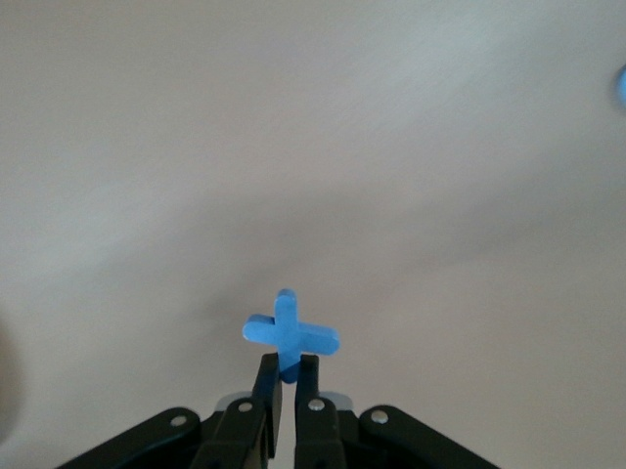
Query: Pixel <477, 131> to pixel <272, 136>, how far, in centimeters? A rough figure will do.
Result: Approx. 13 cm
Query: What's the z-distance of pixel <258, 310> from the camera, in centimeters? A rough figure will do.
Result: Approx. 28 cm
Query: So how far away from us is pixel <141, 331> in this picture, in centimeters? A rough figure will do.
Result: Approx. 29 cm
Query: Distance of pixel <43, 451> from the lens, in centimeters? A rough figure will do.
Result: Approx. 32 cm
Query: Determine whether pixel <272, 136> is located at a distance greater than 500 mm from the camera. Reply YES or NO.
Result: NO
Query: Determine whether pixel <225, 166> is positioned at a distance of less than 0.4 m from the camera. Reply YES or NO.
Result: YES
